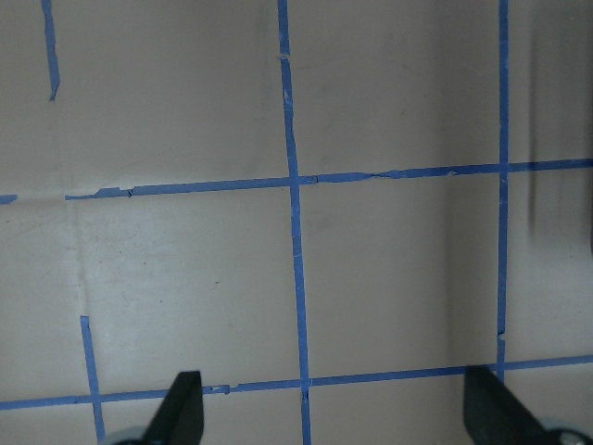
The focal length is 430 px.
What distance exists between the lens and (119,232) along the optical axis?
1.566ft

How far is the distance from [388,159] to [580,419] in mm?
409

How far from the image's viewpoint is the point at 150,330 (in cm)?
49.5

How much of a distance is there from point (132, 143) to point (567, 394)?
1.951 feet

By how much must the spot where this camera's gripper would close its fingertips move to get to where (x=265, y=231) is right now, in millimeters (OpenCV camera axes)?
(-49, -48, 324)

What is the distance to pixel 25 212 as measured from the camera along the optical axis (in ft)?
1.540

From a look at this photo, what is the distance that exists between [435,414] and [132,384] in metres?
0.364

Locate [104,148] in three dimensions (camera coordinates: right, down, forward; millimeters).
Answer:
(-209, -79, 463)

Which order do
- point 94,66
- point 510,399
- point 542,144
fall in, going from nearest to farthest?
point 510,399
point 94,66
point 542,144

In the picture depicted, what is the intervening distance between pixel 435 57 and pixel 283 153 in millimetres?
193

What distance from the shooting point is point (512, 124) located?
47.9 centimetres

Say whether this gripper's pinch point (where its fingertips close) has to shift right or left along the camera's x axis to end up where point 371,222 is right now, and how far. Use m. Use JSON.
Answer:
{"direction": "right", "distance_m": 0.070}

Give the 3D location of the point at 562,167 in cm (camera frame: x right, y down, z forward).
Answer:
(30.0, -6.3, 48.8)

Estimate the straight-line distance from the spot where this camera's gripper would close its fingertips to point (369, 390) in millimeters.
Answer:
392

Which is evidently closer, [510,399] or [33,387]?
[510,399]

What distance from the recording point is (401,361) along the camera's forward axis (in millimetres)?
513

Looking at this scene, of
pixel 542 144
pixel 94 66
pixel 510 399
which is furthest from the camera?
pixel 542 144

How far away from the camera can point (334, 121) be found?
47.0cm

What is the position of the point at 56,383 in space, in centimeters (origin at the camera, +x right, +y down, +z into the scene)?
(-28.1, 18.7, 49.9)

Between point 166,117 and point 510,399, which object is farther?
point 166,117

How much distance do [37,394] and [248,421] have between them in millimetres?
248

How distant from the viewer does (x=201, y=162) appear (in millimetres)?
470

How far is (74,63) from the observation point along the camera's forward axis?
450 mm

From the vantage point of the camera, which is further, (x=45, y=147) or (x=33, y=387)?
(x=33, y=387)

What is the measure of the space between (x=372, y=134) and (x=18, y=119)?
380mm

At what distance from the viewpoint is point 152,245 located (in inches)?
18.93

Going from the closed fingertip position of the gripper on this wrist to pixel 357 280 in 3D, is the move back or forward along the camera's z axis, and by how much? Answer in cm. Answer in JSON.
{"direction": "forward", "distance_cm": 33.7}
